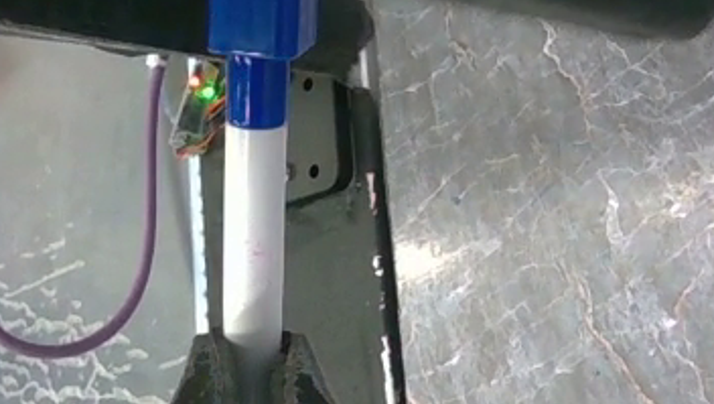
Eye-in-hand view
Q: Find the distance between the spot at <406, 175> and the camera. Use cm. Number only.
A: 36.1
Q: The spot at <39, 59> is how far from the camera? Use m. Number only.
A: 0.602
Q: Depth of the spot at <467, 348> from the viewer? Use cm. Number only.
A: 33.2
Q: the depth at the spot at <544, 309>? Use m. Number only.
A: 0.312
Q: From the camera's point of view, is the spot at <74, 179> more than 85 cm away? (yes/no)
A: No
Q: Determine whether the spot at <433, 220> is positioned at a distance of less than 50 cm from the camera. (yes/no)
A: Yes
